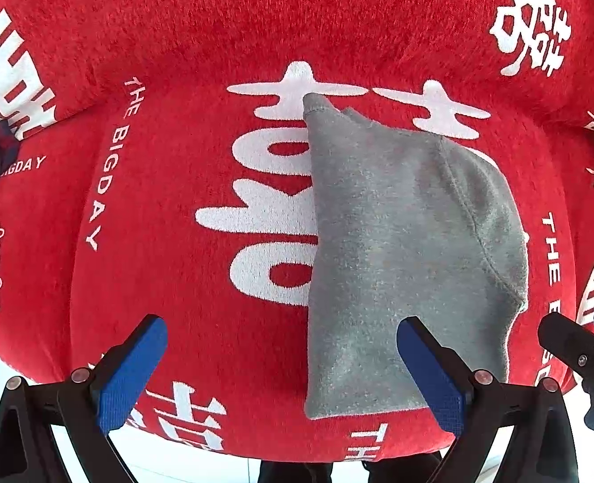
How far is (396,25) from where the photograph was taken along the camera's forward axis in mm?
227

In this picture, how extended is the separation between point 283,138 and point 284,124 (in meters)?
0.02

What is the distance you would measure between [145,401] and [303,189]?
273mm

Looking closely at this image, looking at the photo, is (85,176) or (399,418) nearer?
(399,418)

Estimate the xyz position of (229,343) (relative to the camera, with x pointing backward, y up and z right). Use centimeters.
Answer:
(-22.7, -9.1, -5.9)

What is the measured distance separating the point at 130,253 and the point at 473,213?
357 millimetres

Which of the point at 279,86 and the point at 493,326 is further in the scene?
the point at 279,86

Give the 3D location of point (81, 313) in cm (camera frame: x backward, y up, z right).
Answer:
(-25.1, -9.1, -26.0)

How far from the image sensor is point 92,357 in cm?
24.7

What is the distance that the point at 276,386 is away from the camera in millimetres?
215

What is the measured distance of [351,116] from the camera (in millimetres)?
268

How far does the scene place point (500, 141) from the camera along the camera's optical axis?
0.28m

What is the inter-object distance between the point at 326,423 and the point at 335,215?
7.28 inches

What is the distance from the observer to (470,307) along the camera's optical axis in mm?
199

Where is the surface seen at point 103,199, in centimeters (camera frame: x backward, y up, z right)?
(-28.7, 5.4, -24.9)

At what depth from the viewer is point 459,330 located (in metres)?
0.20

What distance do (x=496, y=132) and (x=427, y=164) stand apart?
6.54 inches

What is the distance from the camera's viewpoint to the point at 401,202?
231 millimetres

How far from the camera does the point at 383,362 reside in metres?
0.19

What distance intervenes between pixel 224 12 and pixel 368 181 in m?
0.25
